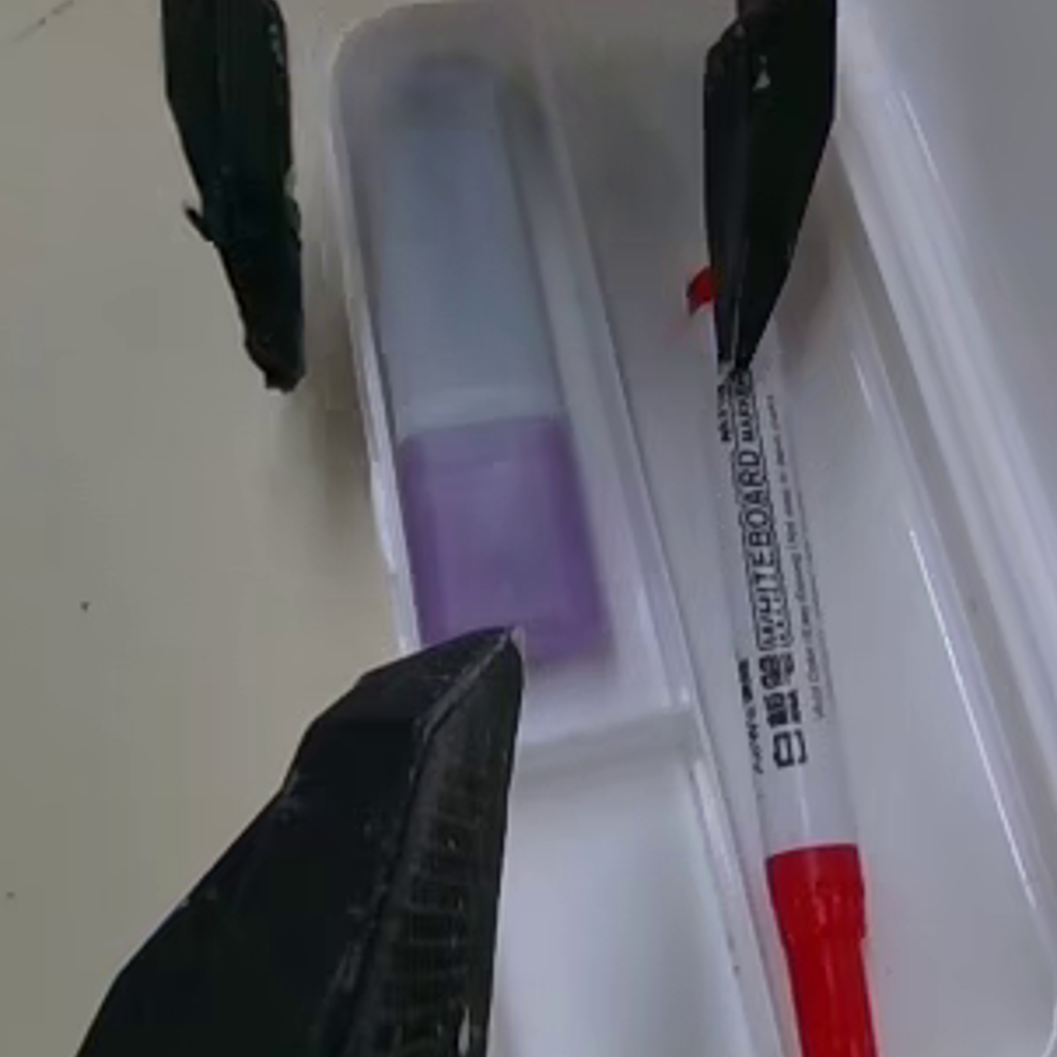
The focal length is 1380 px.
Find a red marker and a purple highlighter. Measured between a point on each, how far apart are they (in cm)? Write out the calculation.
Red marker: pixel (813, 873), depth ≈ 19.0 cm
Purple highlighter: pixel (481, 432), depth ≈ 21.0 cm
Gap across the image ≈ 7.9 cm
Depth gap = 21.0 − 19.0 = 2.0 cm
Straight-line distance = √(gap across the image² + depth gap²) = √(7.9² + 2.0²) = 8.1 cm
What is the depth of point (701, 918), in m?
0.201
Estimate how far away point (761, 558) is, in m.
0.214
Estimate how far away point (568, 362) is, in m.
0.231
